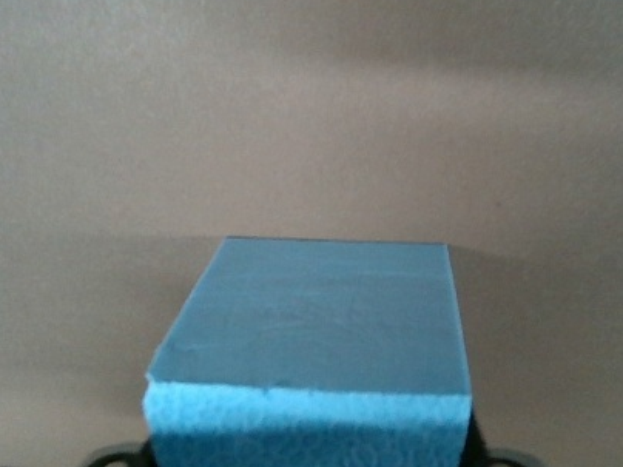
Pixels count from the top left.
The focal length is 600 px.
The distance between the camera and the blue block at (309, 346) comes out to 126mm.
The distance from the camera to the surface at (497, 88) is 137mm.
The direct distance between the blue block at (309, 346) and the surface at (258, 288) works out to 23mm.
